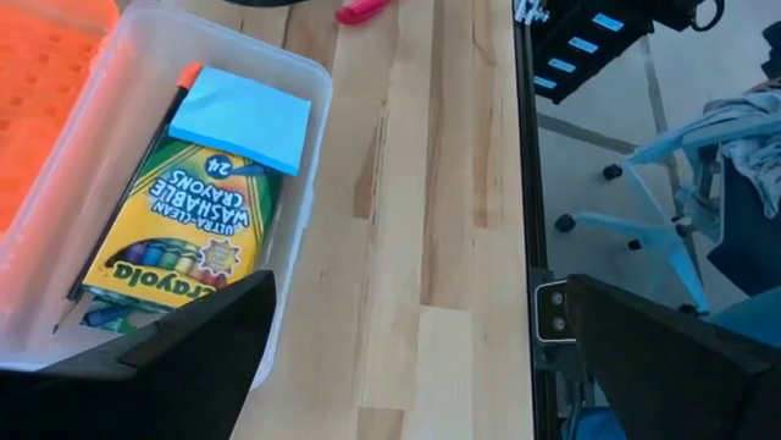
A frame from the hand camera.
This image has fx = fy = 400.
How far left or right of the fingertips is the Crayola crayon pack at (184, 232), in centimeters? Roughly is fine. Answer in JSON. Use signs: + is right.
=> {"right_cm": -12}
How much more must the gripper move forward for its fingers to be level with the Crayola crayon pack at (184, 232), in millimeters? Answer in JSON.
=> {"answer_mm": 105}
